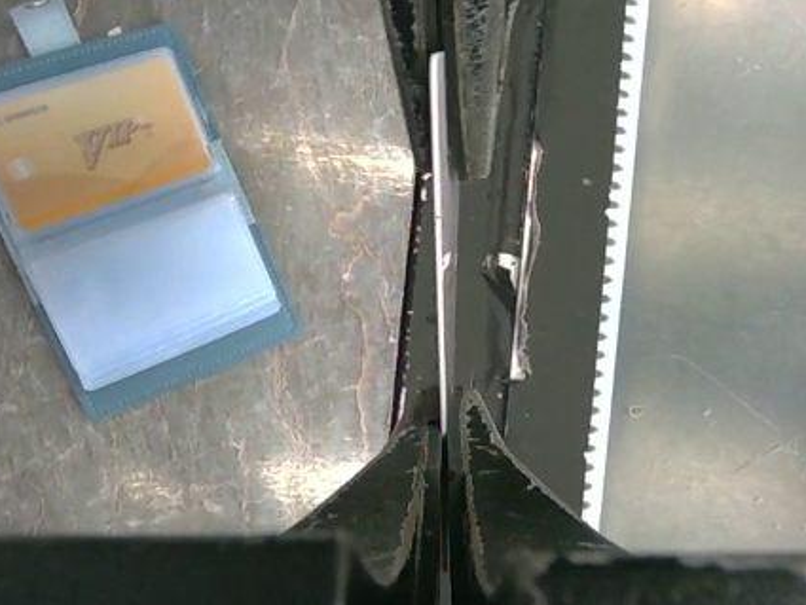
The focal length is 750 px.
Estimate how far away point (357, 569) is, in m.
0.04
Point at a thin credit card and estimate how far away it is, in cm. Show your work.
Position in the image: (71, 145)
Endpoints: (63, 77), (108, 206)
Apparent size = √((108 − 63)² + (206 − 77)²) = 137 px
Real size ≈ 6.0 cm
Distance from the camera = focal length × real size / apparent size = 750 × 6.0 / 137 = 32.8 cm
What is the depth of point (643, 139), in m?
0.44
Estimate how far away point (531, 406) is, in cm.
41.4
